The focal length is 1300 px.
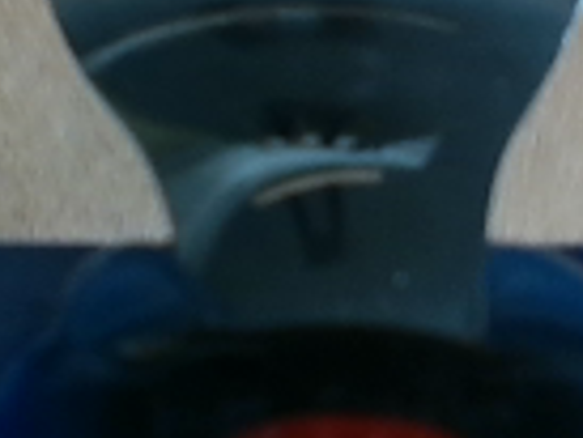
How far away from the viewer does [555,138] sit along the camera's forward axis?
0.373 meters

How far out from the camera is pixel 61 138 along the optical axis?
0.337m

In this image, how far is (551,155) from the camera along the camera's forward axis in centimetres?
37.3

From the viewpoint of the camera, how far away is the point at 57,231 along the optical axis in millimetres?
335

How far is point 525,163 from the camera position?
1.216 feet
